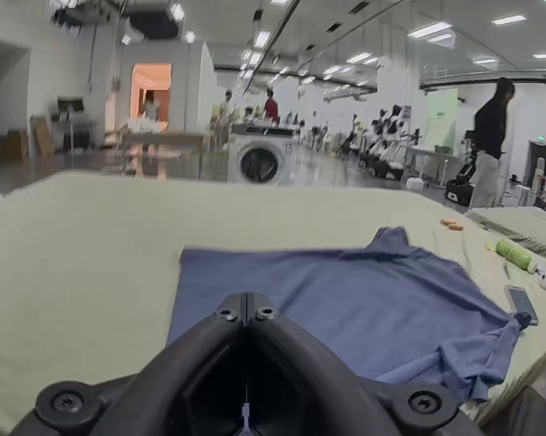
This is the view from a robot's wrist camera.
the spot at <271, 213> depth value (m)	0.89
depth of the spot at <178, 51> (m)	5.68
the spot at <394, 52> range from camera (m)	5.99
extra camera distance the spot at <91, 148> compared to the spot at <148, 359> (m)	4.91
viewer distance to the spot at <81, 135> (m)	4.74
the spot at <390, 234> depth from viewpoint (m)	0.67
